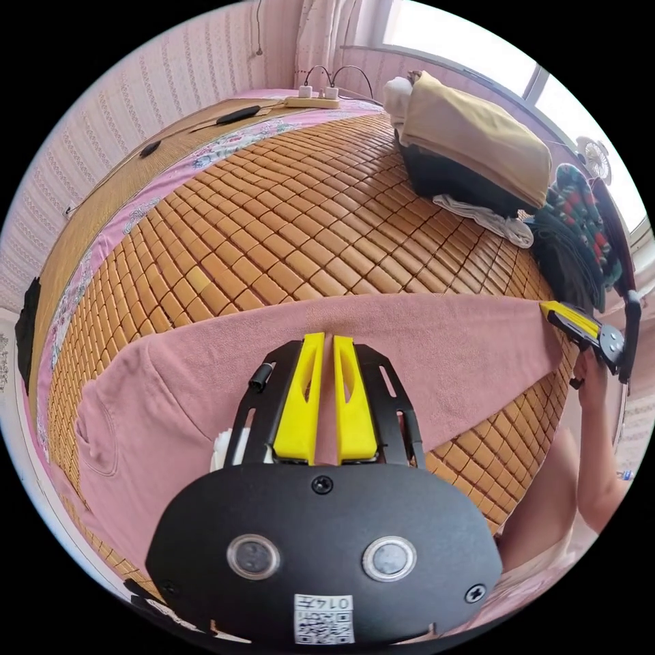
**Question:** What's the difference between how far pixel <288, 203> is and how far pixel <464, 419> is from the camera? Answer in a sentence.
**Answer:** Subtracting the depth of pixel <464, 419> from that of pixel <288, 203> gives 0.062 m.

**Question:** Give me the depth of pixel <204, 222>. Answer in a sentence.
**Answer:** Pixel <204, 222> lies at roughly 0.207 m from the camera.

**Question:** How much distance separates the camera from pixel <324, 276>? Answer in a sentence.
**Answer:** The depth of pixel <324, 276> is 0.196 m.

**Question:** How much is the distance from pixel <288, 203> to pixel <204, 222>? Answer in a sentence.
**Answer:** Pixel <288, 203> and pixel <204, 222> sit about 0.122 m from each other.

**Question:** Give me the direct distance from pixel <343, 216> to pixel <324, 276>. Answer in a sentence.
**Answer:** Taking depth into account, pixel <343, 216> and pixel <324, 276> are 0.095 m apart.

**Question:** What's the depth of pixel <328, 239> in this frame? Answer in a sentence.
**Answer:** Seen from the camera, pixel <328, 239> lies at a depth of 0.209 m.

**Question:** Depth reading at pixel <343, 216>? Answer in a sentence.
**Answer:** Pixel <343, 216> is at a depth of 0.219 m.

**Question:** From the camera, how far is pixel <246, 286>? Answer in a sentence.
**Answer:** Measured from the camera, pixel <246, 286> is 0.187 m away.

